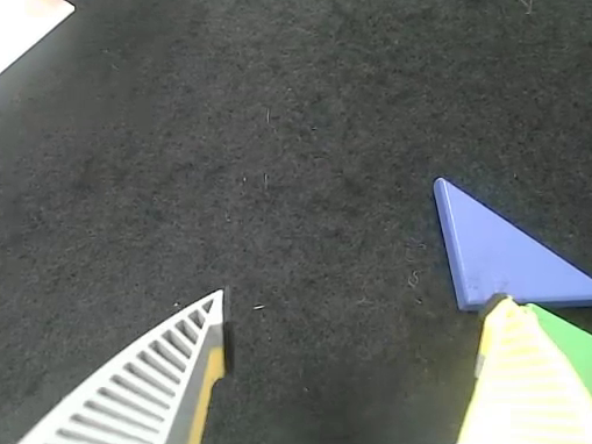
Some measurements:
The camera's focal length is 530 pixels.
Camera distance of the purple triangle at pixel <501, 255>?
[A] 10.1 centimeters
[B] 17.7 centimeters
[B]

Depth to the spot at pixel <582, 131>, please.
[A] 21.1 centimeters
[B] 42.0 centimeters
[A]

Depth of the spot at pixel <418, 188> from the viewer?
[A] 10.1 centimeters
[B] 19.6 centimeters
[B]

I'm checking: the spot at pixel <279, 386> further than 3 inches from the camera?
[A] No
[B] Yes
[B]

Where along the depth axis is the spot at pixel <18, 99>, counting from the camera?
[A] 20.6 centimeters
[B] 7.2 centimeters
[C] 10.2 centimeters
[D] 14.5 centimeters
[A]

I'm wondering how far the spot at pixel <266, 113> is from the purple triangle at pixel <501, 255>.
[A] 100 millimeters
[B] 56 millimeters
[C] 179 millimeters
[A]

